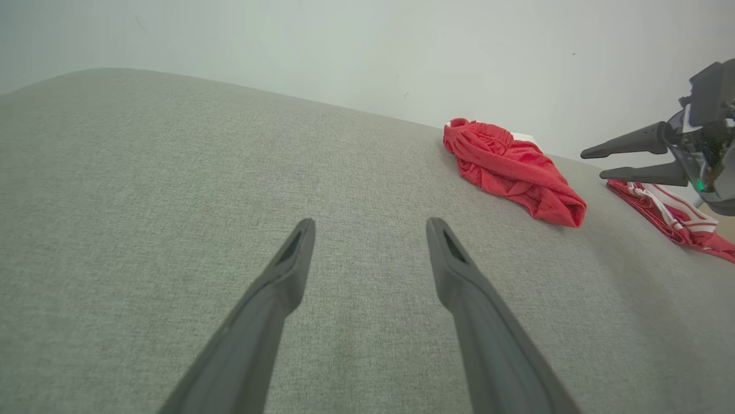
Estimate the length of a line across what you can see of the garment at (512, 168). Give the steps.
Real span ~ 17.9 cm
Opposite edges: (444, 131), (586, 208)
Apparent span = sqrt((586 - 444)**2 + (208 - 131)**2) = 162 px
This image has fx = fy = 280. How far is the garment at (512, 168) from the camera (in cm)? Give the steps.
Distance from the camera = focal length * real span / apparent span = 280 * 17.9 / 162 = 30.9 cm
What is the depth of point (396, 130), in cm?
39.4
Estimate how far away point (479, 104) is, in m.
0.69
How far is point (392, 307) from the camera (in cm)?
18.0
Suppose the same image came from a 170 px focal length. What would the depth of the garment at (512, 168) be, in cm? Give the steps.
Distance from the camera = focal length * real span / apparent span = 170 * 17.9 / 162 = 18.8 cm
